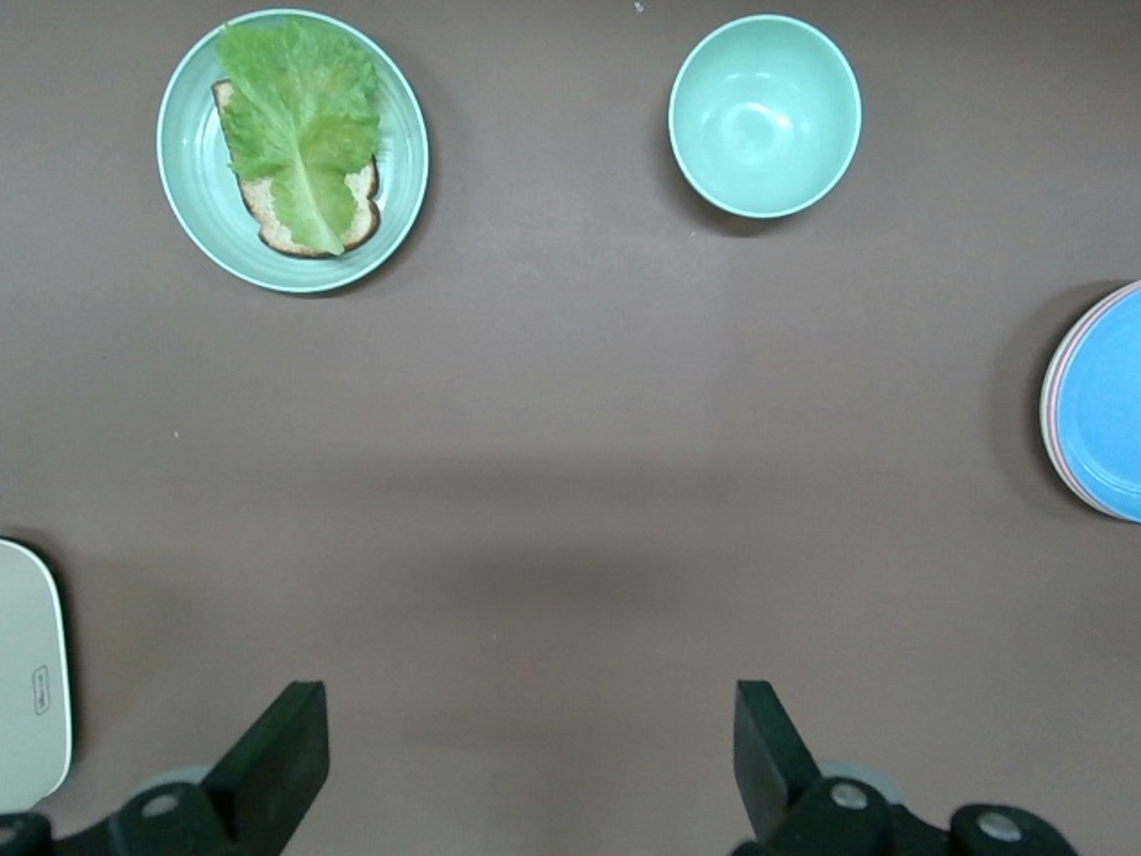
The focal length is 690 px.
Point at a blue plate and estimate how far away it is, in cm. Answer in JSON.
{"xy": [1099, 378], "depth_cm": 54.4}
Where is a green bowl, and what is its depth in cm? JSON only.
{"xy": [767, 115], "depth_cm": 51.4}
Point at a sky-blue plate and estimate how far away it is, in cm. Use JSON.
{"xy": [200, 186], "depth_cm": 52.2}
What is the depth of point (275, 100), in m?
0.50
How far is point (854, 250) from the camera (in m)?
0.54
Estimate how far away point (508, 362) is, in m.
0.55
